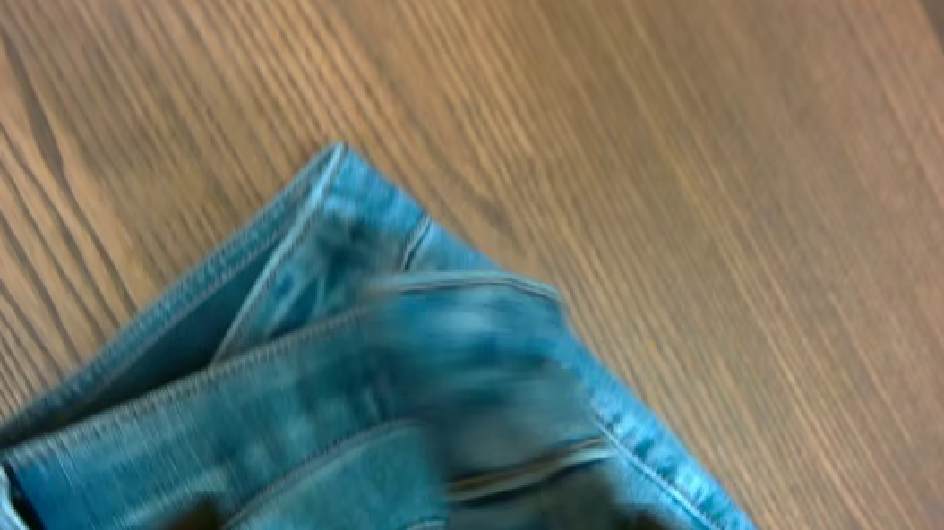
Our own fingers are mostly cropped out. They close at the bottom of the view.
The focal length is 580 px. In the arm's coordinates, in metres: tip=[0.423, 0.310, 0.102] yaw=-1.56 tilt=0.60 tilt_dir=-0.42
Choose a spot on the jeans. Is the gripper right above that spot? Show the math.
Jeans: pixel (351, 389)
Where the gripper would land: (339, 446)
Gap right in the image ~ 0.004 m
Gap up in the image ~ 0.018 m
Image right, in the arm's axes = (cos(yaw), sin(yaw)) = (cos(-1.56), sin(-1.56)) = (0.011, -1.000)
Image up, in the arm's axes = (-sin(yaw), cos(yaw)) = (1.000, 0.011)
Move = gap right * image right + gap up * image up = 0.004 * (0.011, -1.000) + 0.018 * (1.000, 0.011) = (0.018, -0.004) m
New position = tip + move = (0.423, 0.310) + (0.018, -0.004) = (0.441, 0.306) m
Distance to move = sqrt(0.018**2 + (-0.004)**2) = 0.018 m
Lined up (within 0.02 m)? 0.018 < 0.02, so yes
